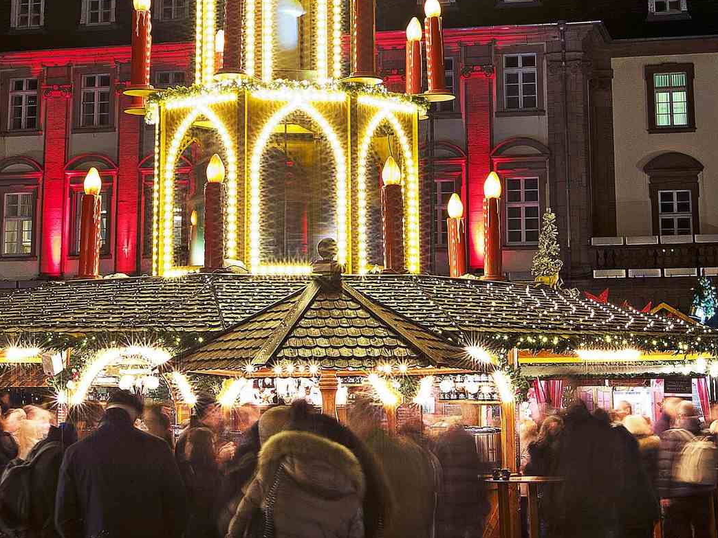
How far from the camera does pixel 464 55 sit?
1341 inches

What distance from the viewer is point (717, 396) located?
81.4 ft

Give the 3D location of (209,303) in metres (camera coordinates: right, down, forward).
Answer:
(-1.21, 0.28, 10.41)

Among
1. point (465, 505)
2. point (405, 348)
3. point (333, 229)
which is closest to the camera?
point (405, 348)

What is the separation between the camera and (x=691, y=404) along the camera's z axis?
41.1 feet

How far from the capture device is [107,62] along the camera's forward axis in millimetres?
35400

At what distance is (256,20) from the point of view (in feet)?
41.8

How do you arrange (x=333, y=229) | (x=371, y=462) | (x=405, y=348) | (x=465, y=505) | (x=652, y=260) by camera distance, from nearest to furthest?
1. (x=371, y=462)
2. (x=405, y=348)
3. (x=465, y=505)
4. (x=333, y=229)
5. (x=652, y=260)

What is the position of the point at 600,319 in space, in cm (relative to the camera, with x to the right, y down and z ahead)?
(205, 43, 1112)

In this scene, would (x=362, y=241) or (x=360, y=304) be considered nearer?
(x=360, y=304)

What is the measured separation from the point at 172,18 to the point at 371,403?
29.1 meters

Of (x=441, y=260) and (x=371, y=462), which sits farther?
(x=441, y=260)

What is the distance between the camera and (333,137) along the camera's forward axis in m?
12.2

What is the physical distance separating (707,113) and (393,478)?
2874cm

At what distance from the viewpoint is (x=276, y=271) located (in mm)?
11955

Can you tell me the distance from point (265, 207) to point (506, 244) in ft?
71.2

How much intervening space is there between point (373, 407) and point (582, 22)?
2675 centimetres

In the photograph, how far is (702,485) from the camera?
12.2m

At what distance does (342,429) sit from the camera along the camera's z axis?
645cm

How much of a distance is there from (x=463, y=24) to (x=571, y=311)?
2360 centimetres

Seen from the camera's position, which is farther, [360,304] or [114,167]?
[114,167]

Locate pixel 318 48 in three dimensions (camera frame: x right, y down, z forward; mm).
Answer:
(-398, -2176, 12789)

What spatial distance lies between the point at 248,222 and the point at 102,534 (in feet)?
18.1
